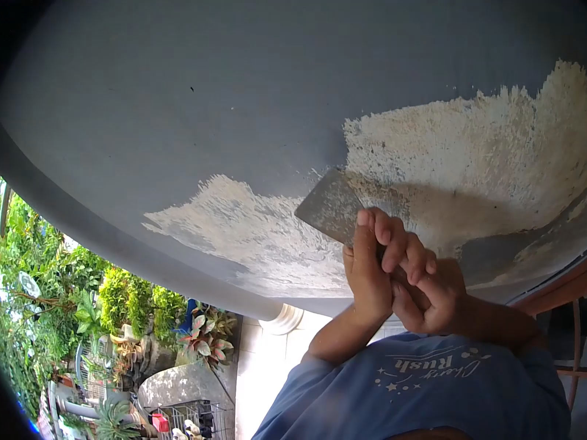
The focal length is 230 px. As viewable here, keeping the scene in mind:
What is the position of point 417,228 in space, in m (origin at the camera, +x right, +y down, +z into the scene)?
(0.171, 0.011, 0.279)

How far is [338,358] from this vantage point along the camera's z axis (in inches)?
11.46

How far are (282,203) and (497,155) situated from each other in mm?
246

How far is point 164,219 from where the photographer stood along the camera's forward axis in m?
0.355

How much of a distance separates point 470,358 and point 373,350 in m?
0.148

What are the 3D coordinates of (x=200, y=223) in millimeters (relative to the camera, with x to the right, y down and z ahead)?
(-153, 4, 350)

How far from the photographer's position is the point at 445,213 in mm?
237

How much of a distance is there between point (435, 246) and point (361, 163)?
8.98 inches

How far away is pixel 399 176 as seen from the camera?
20.1 centimetres

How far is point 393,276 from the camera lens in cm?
18.9

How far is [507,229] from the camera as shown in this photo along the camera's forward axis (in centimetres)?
23.2

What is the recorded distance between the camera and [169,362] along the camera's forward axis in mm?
2455

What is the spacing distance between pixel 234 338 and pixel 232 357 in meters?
0.202

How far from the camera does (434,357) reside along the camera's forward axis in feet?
0.685

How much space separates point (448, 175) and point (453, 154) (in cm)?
3.0

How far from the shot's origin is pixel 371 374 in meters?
0.221

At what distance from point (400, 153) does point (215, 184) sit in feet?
0.655

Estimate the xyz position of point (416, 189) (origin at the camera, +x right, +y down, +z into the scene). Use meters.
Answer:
(0.129, -0.034, 0.211)
